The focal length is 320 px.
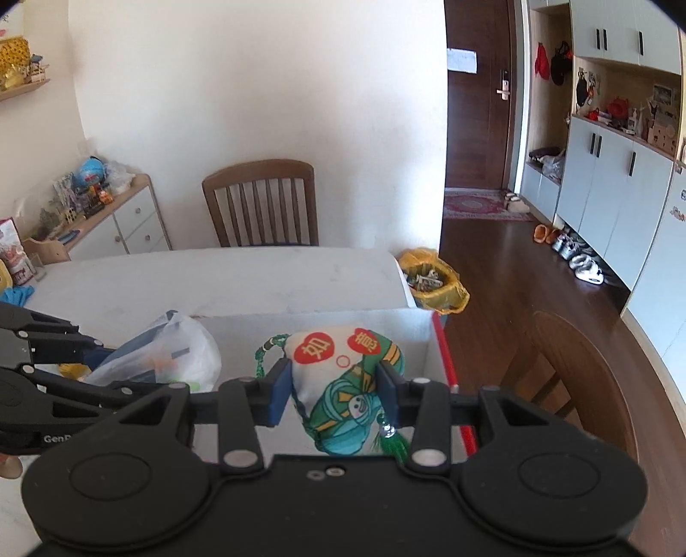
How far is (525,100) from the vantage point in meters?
2.010

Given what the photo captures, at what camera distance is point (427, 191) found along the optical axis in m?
1.253

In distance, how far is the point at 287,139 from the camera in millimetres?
1140

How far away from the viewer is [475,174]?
2678 mm

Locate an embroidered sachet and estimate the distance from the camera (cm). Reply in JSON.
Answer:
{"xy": [347, 377], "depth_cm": 12.7}

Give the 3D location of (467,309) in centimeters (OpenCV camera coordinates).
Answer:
(67.9, 8.5, 156.9)

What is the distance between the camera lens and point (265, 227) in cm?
131.2

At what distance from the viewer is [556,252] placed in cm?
192.9

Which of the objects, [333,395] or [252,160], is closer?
[333,395]

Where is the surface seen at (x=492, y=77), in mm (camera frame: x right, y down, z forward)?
(1362, -1894, 2084)

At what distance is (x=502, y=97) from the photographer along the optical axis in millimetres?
2188

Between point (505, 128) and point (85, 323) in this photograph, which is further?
point (505, 128)

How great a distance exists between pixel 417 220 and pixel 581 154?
145.5cm

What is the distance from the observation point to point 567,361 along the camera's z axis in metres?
0.369

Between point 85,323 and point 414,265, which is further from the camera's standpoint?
point 414,265

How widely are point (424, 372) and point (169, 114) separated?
1.358 meters

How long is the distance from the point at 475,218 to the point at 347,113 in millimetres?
1679

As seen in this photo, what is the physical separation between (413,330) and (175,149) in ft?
4.311
